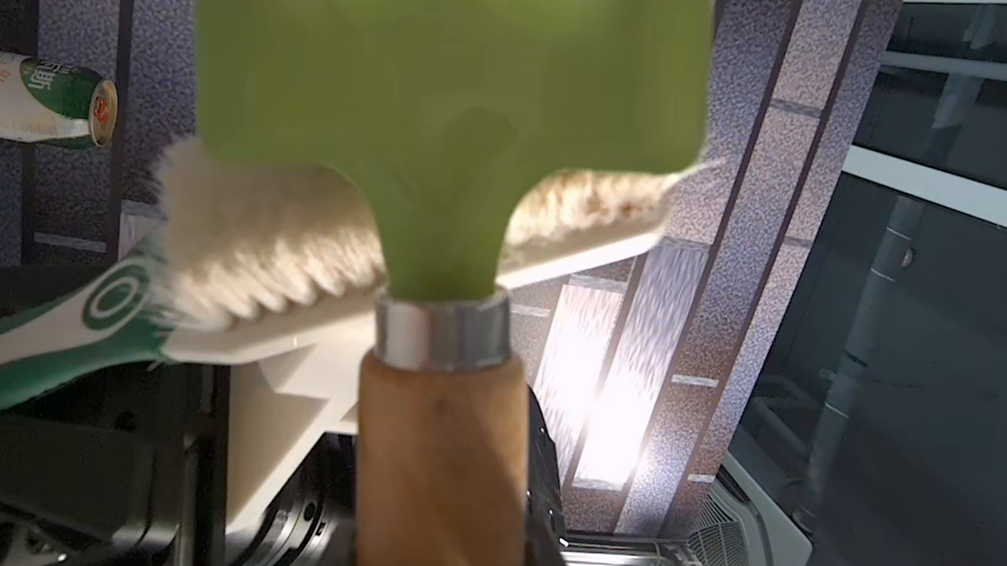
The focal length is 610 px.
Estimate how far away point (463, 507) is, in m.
0.073
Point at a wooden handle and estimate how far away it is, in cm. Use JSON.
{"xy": [443, 429], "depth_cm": 7.3}
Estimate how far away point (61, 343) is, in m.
0.126
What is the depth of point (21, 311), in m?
0.141
